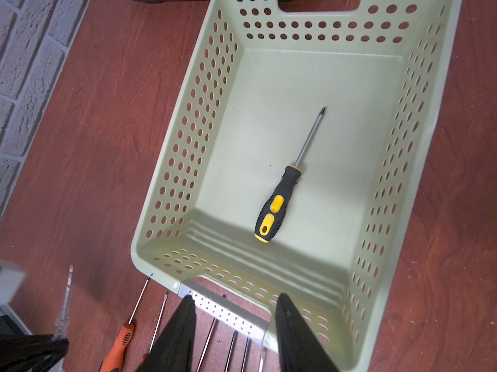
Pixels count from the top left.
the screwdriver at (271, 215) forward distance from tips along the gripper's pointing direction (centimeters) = 12.9
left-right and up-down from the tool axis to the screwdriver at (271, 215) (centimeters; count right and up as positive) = [+3.2, -3.8]
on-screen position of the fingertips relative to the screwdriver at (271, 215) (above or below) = below
